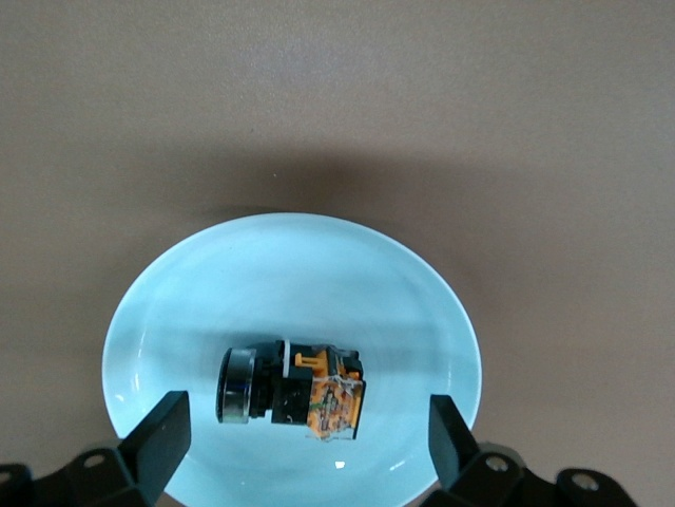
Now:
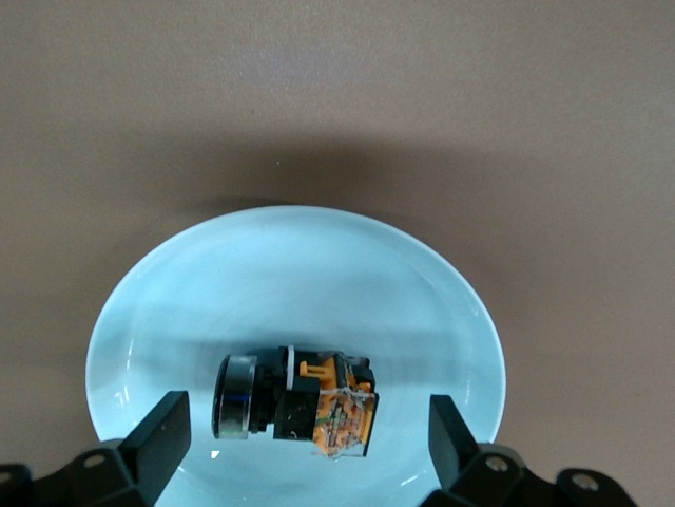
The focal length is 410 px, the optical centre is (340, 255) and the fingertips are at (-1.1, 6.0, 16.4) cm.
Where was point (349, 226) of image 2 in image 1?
[339, 231]
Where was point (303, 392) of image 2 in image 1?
[297, 379]
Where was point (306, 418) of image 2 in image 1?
[301, 404]
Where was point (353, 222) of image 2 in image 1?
[342, 227]
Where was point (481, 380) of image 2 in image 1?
[460, 369]
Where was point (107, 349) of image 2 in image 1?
[121, 343]
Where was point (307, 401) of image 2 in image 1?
[301, 387]
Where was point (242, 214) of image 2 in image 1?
[242, 221]
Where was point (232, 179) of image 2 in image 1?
[233, 189]
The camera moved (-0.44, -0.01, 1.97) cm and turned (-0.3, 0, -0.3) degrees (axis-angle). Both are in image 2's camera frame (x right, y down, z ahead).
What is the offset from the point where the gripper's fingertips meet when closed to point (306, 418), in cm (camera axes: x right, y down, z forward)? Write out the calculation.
Same point in image 1: (301, 404)
Lens distortion: small
Corrected for the turn = (301, 404) rotated by (0.3, 0, 0.3) degrees = (300, 401)
Shift in y = 401 - 418 = -17 px
Pixels from centre = 401 - 255 = 146 px
Depth = (focal length × move down - pixels from centre × move ahead) / shift = (410 × (-0.01) - 146 × 1.97) / (-17) = (-4.1 - 287.62) / (-17) = -291.72 / (-17) = 17.2 cm
Right of the camera = (x - centre x) × depth / focal length = (306 - 340) × 17.2 / 410 = -1.4 cm
Down from the camera = (y - centre y) × depth / focal length = (418 - 255) × 17.2 / 410 = 6.8 cm
From the fingertips = (right, down, depth) - fingertips = (-1.4, 6.8, 17.2) - (-1.1, 6.0, 16.4) = (-0.3, 0.8, 0.8) cm
Is that point where the fingertips would close? maybe
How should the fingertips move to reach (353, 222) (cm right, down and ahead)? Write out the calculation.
Same point in image 1: (342, 227)
Lens distortion: small
Corrected for the turn = (342, 227) rotated by (0.3, 0, 0.3) degrees = (342, 225)
Shift in x = 342 - 353 = -11 px
Pixels from centre = 342 - 340 = 2 px
Depth = (focal length × move right - pixels from centre × move ahead) / shift = (410 × (-0.44) - 2 × 1.97) / (-11) = (-180.4 - 3.94) / (-11) = -184.34 / (-11) = 16.8 cm
Right of the camera = (x - centre x) × depth / focal length = (353 - 340) × 16.8 / 410 = 0.5 cm
Down from the camera = (y - centre y) × depth / focal length = (222 - 255) × 16.8 / 410 = -1.4 cm
From the fingertips = (right, down, depth) - fingertips = (0.5, -1.4, 16.8) - (-1.1, 6.0, 16.4) = (1.6, -7.4, 0.4) cm
Is that point where the fingertips would close? no
